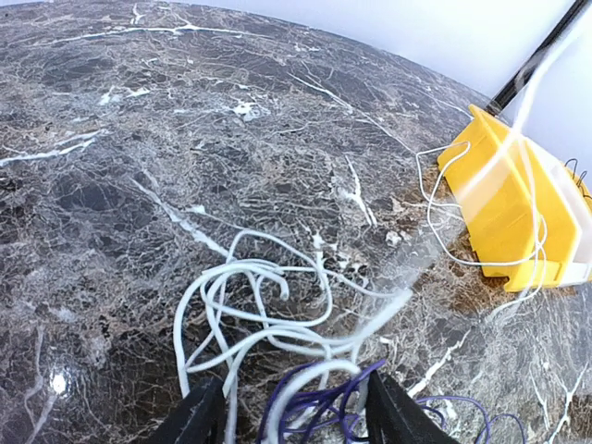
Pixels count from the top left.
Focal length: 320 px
Input: For this photo, is pixel (518, 229) or pixel (244, 376) closer to the camera?
[a] pixel (244, 376)
[b] pixel (518, 229)
Output: [a] pixel (244, 376)
Input: For this photo, is pixel (496, 360) or pixel (141, 222) closer to the camera?
[a] pixel (141, 222)
[b] pixel (496, 360)
Output: [a] pixel (141, 222)
Input: For this photo, is pixel (169, 182) or pixel (449, 279) closer to the camera?
[a] pixel (449, 279)
[b] pixel (169, 182)
Output: [b] pixel (169, 182)
Input: Range to pixel (294, 215)?
[a] 81.6 cm
[b] 52.1 cm
[c] 21.2 cm
[d] 33.2 cm
Output: [c] 21.2 cm
Input: If you stretched a string from pixel (244, 376) straight to pixel (169, 182), how long would it be?
[a] 23.5 cm
[b] 84.4 cm
[c] 44.5 cm
[d] 12.4 cm
Output: [d] 12.4 cm
Input: Length of the straight line joining pixel (294, 215) and pixel (496, 360)?
[a] 20.5 cm
[b] 65.7 cm
[c] 36.7 cm
Output: [a] 20.5 cm
Input: Find the distance between pixel (518, 229) and pixel (449, 279).
[a] 3.7 cm
[b] 1.8 cm
[c] 7.4 cm
Output: [c] 7.4 cm
